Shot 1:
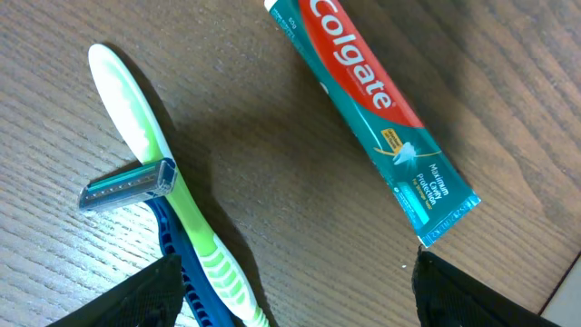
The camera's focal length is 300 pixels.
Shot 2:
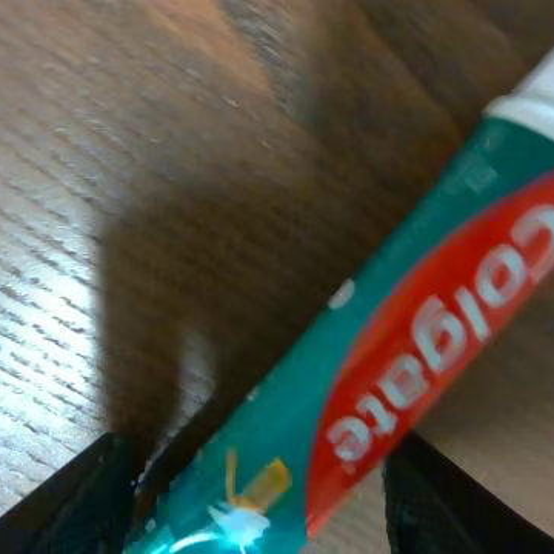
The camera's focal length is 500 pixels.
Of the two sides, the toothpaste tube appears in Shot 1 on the right.
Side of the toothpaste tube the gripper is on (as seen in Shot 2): left
